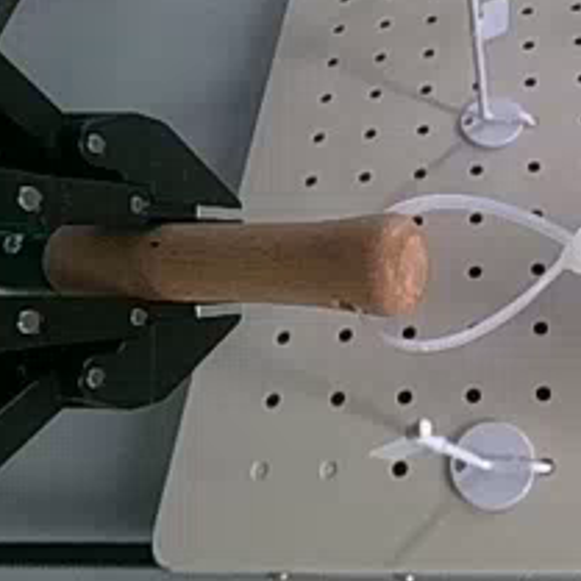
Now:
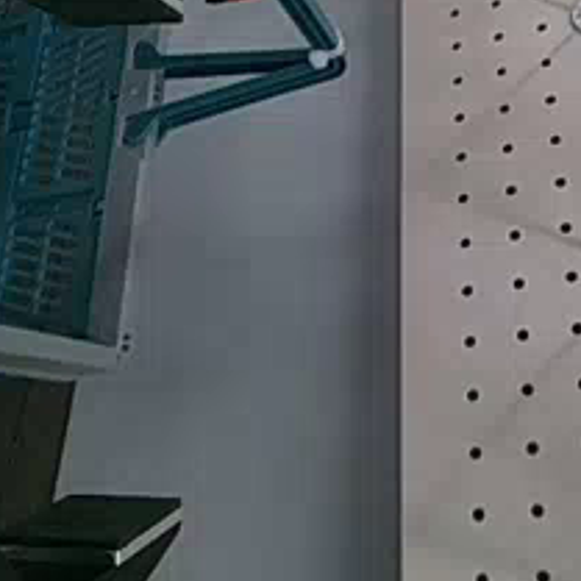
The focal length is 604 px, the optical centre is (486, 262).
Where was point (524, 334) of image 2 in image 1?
[366, 179]
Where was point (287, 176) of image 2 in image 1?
[172, 55]
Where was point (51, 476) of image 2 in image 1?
out of view
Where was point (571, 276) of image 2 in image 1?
[423, 130]
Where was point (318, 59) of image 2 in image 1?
out of view
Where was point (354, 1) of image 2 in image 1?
out of view
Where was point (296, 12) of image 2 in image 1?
out of view
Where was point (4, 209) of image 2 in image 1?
out of view
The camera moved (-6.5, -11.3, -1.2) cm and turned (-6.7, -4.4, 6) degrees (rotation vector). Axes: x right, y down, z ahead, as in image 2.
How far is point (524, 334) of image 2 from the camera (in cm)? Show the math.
Same point in image 1: (366, 179)
Lens distortion: small
With the camera's turn undone = (366, 179) rotated by (6.7, 4.4, -6) degrees = (400, 118)
Disparity in y = 118 − 334 = -216 px
Pixels from centre = 118 − 262 = -144 px
Depth = (focal length × move down − pixels from centre × move ahead) / disparity = (604 × (-11.3) − (-144) × (-1.2)) / (-216) = (-6825.2 − 172.8) / (-216) = -6998 / (-216) = 32.4 cm
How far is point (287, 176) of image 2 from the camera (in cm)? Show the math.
Same point in image 1: (172, 55)
Lens distortion: small
With the camera's turn undone = (172, 55) rotated by (6.7, 4.4, -6) degrees = (193, 15)
Disparity in y = 15 − 176 = -161 px
Pixels from centre = 15 − 262 = -247 px
Depth = (focal length × move down − pixels from centre × move ahead) / disparity = (604 × (-11.3) − (-247) × (-1.2)) / (-161) = (-6825.2 − 296.4) / (-161) = -7121.6 / (-161) = 44.2 cm
